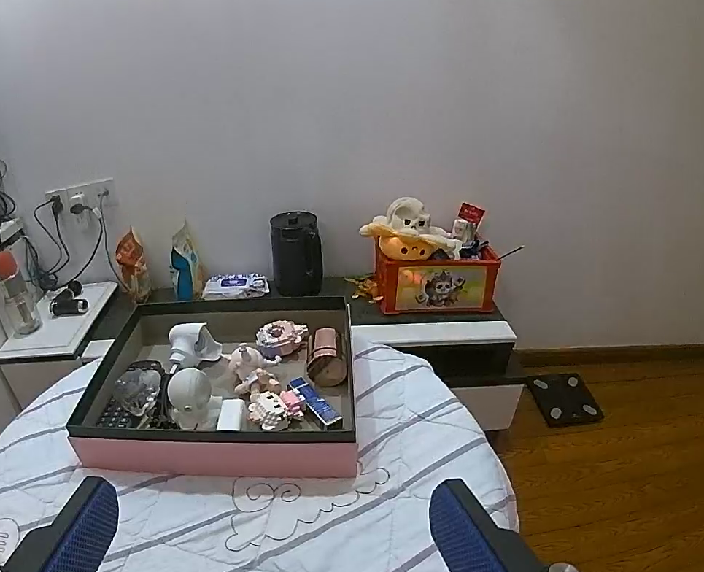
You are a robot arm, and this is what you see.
As seen in the photo, which lies farther from the camera: the spot at pixel x=335, y=1 or the spot at pixel x=41, y=570?
the spot at pixel x=335, y=1
What's the 3D distance the spot at pixel x=562, y=473 to the spot at pixel x=30, y=344?
roughly 164 cm
Along the viewing direction, how far away is the spot at pixel x=500, y=185?
roughly 134 cm
What is the distance between the camera and the spot at pixel x=6, y=72?
roughly 97 cm
how far away is the spot at pixel x=562, y=473 from the camera in this shot
roughly 120 cm
Depth of the spot at pixel x=30, y=344 from the viewer?
roughly 102 cm
Camera distance of the spot at pixel x=12, y=105?
roughly 102 cm
